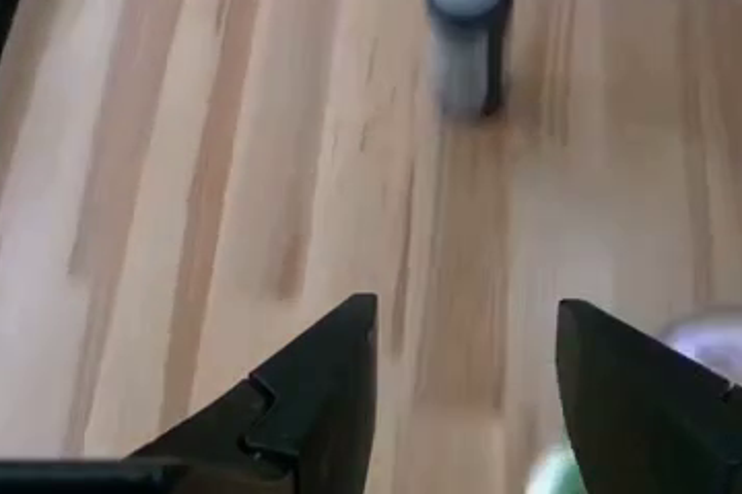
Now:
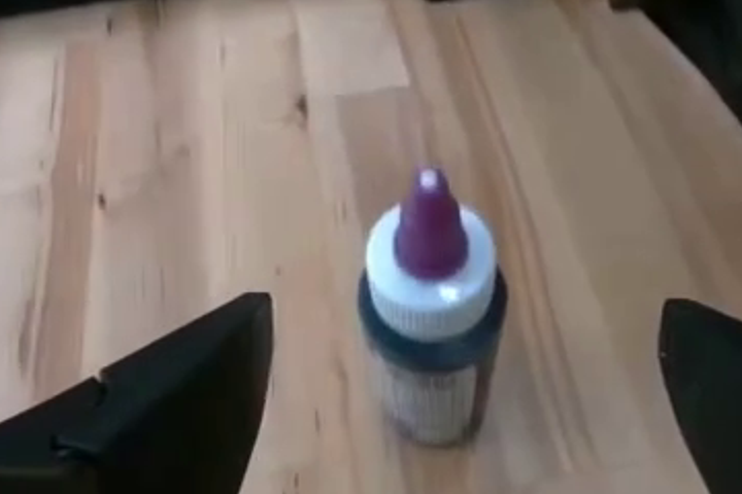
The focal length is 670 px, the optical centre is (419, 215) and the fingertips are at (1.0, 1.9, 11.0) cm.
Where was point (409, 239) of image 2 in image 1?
out of view
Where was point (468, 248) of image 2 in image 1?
out of view
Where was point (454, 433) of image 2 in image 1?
[475, 109]
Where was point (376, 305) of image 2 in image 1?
out of view
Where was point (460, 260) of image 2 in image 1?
out of view
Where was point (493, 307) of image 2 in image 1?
out of view
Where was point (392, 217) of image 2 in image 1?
out of view
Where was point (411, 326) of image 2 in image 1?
[450, 1]
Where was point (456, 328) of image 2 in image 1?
[476, 9]
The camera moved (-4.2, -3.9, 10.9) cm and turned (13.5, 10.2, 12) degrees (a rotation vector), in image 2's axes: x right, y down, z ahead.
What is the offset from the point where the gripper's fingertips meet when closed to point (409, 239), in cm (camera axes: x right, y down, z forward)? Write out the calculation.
Same point in image 1: out of view, so can't triangulate
Estimated depth ≈ 12.7 cm
Right of the camera = (x - centre x) × depth / focal length = (409 - 419) × 12.7 / 670 = -0.2 cm
Down from the camera = (y - centre y) × depth / focal length = (239 - 215) × 12.7 / 670 = 0.5 cm
Offset = (right, down, depth) - fingertips = (-0.2, 0.5, 12.7) - (1.0, 1.9, 11.0) = (-1.2, -1.4, 1.7) cm
Between the fingers? no
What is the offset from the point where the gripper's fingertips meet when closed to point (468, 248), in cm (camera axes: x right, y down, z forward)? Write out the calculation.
Same point in image 1: out of view, so can't triangulate
Estimated depth ≈ 13.5 cm
Right of the camera = (x - centre x) × depth / focal length = (468 - 419) × 13.5 / 670 = 1.0 cm
Down from the camera = (y - centre y) × depth / focal length = (248 - 215) × 13.5 / 670 = 0.7 cm
Offset = (right, down, depth) - fingertips = (1.0, 0.7, 13.5) - (1.0, 1.9, 11.0) = (0.0, -1.2, 2.5) cm
Between the fingers? no
